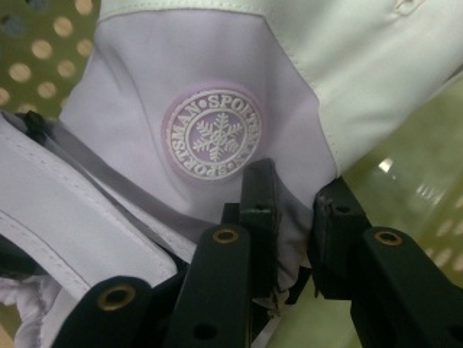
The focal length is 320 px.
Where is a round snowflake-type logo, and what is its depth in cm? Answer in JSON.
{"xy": [213, 122], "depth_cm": 8.2}
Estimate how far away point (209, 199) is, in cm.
8.7
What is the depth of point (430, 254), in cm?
12.9
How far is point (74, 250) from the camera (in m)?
0.075
